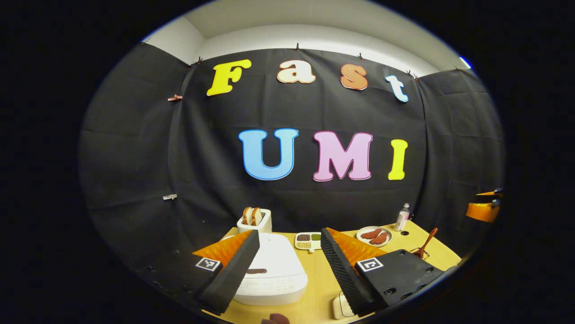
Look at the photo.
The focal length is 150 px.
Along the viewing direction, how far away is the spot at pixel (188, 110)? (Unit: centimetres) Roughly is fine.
72 centimetres
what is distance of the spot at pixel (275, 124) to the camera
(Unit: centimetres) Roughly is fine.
75 centimetres
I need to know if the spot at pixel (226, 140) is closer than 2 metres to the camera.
yes
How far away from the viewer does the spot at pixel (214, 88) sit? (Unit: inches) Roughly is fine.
28 inches
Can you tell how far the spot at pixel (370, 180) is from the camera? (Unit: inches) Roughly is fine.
30 inches
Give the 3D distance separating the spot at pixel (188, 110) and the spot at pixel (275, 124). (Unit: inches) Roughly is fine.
25 inches
